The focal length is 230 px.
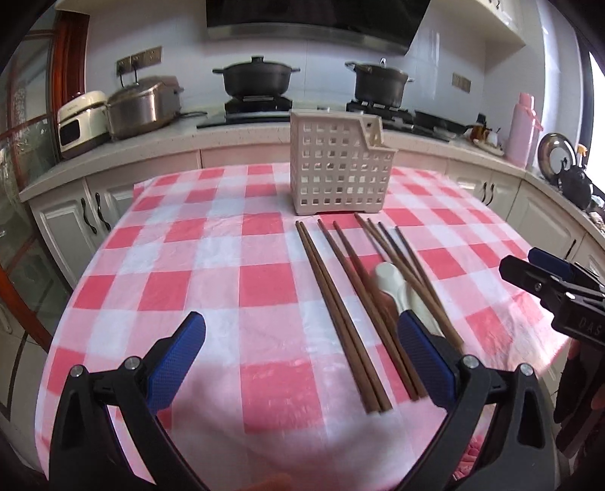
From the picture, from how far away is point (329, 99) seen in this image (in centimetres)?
95.0

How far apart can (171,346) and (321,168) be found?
275 millimetres

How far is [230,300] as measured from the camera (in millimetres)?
212

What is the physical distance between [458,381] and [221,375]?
0.519 feet

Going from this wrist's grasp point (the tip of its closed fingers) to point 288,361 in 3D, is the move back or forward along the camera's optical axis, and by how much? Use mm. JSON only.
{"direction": "forward", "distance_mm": 37}

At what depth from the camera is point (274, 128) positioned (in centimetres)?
47.0

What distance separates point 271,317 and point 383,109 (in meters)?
0.808

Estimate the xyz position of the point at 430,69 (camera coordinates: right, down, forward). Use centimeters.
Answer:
(71.7, -100.0, 86.3)

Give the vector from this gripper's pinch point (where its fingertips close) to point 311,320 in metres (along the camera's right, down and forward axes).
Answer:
(0.008, 0.029, 0.069)

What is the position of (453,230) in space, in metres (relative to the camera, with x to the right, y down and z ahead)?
(0.259, -0.032, 0.337)

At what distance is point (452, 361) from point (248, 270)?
8.37 inches

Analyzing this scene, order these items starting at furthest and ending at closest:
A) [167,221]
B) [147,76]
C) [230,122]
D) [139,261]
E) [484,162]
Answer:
[147,76], [484,162], [230,122], [167,221], [139,261]

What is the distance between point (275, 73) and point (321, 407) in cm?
78.6

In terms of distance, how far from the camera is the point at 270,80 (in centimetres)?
58.0

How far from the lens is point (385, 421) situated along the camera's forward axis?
126 mm

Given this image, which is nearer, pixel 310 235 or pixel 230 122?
pixel 310 235

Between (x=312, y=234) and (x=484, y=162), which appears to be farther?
(x=484, y=162)

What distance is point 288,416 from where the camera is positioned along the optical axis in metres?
0.132

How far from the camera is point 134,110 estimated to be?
50.5cm

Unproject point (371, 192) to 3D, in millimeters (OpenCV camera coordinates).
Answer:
(105, -85, 333)

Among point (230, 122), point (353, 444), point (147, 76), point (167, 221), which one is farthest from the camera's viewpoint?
point (147, 76)

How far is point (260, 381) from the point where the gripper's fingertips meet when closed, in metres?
0.075

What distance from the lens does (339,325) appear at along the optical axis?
0.631 ft

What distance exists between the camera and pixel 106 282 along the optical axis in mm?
212

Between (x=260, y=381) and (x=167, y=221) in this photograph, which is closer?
(x=260, y=381)

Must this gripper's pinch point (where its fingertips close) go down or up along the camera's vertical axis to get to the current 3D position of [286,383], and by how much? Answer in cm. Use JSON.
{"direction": "down", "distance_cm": 6.5}

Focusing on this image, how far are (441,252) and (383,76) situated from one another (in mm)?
688
